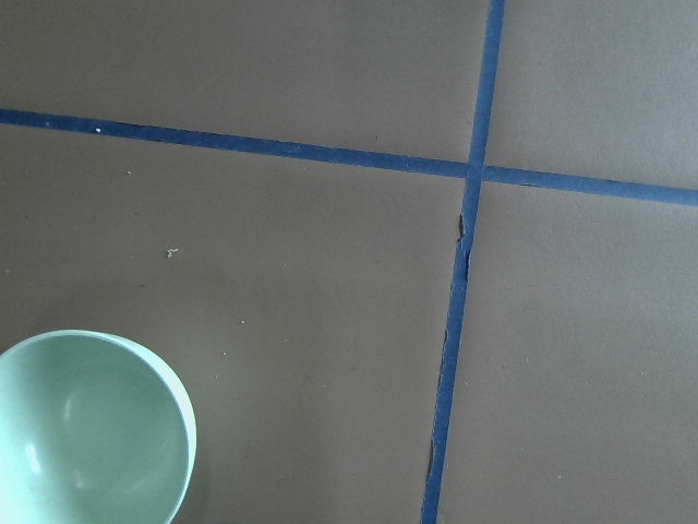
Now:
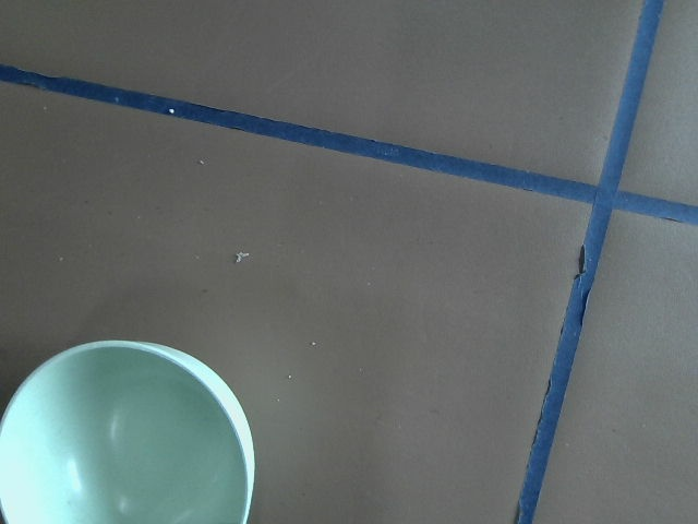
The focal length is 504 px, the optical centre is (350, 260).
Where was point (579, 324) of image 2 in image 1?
[465, 280]
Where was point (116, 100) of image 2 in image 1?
[46, 125]
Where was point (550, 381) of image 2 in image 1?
[446, 331]
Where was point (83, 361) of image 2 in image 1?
[33, 356]
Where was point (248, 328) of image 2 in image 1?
[183, 314]
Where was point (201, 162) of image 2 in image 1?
[128, 172]
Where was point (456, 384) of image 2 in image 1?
[368, 343]
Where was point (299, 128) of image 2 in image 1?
[212, 135]
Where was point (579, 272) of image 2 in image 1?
[460, 236]
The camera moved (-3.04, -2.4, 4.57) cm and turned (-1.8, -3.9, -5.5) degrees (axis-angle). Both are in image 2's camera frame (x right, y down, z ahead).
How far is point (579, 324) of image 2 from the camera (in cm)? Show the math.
Match in image 1: (465, 280)
Lens distortion: small
Corrected for the turn = (465, 280) rotated by (1.8, 3.9, 5.5) degrees = (500, 277)
Shift in x = 500 − 579 = -79 px
Pixels from centre = 500 − 350 = 150 px
Depth = (focal length × move right − pixels from centre × move ahead) / shift = (504 × (-3.04) − 150 × 4.57) / (-79) = (-1532.16 − 685.5) / (-79) = -2217.66 / (-79) = 28.1 cm
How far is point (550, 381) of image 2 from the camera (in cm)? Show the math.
Match in image 1: (446, 331)
Lens distortion: small
Corrected for the turn = (446, 331) rotated by (1.8, 3.9, 5.5) degrees = (475, 326)
Shift in x = 475 − 550 = -75 px
Pixels from centre = 475 − 350 = 125 px
Depth = (focal length × move right − pixels from centre × move ahead) / shift = (504 × (-3.04) − 125 × 4.57) / (-75) = (-1532.16 − 571.25) / (-75) = -2103.41 / (-75) = 28.0 cm
